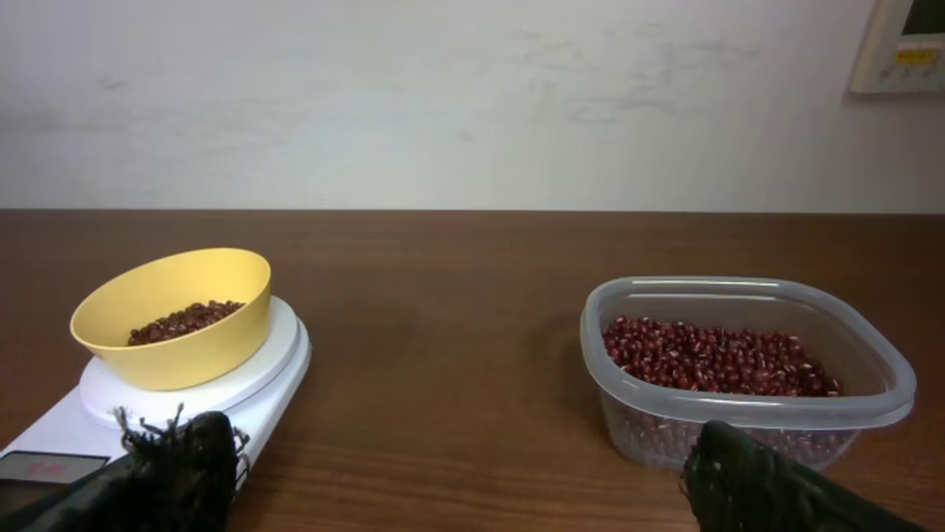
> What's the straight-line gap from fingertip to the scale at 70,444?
12.6 inches
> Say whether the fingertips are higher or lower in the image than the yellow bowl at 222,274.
Lower
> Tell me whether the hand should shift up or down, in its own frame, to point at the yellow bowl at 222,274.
Down
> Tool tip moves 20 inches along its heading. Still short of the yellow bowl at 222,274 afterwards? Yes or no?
No
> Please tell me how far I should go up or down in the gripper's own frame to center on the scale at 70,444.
5.8 inches down
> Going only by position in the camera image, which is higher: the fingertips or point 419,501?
The fingertips
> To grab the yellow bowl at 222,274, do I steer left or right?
Left
